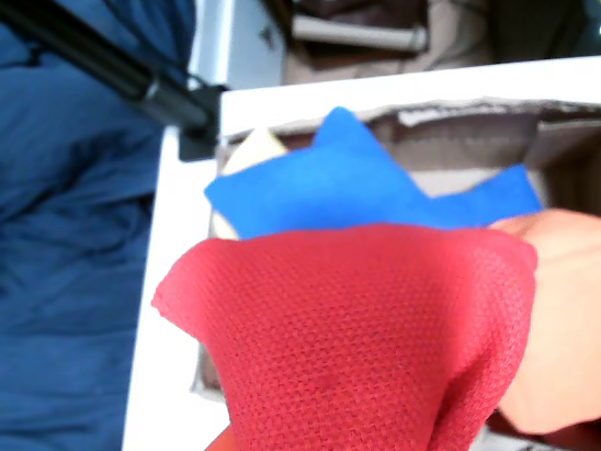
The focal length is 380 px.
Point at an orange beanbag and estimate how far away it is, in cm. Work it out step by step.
Location: (592, 325)
Edges: (554, 210), (598, 418)
Apparent size = sqrt((598 - 554)^2 + (418 - 210)^2) = 213 px
Actual size: about 7.0 cm
Depth = focal length * actual size / apparent size = 380 * 7.0 / 213 = 12.5 cm
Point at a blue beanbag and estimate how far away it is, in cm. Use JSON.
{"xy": [351, 176], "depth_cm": 16.1}
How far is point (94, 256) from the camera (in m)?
0.389
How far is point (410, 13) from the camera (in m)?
0.630
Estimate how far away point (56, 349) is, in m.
0.351
